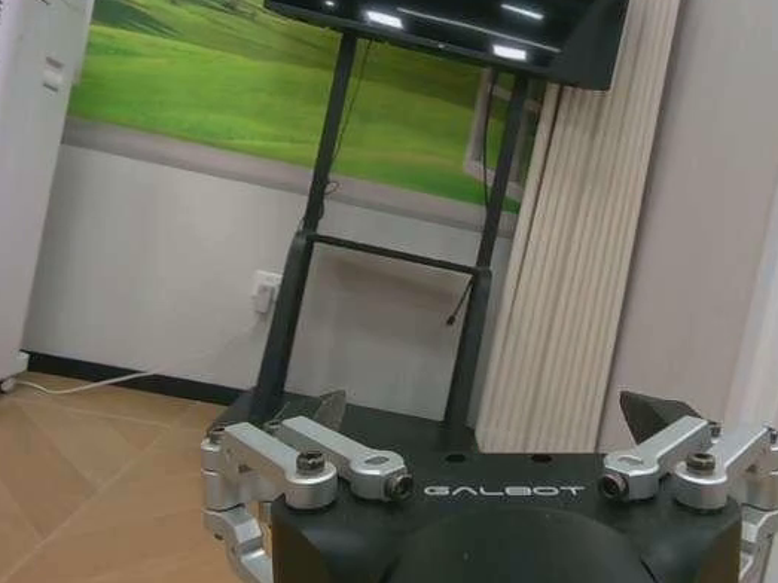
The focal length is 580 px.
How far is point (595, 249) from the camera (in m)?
1.743
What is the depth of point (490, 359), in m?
1.740
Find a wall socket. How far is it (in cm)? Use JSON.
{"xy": [265, 283], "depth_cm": 177.8}
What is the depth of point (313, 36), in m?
1.748
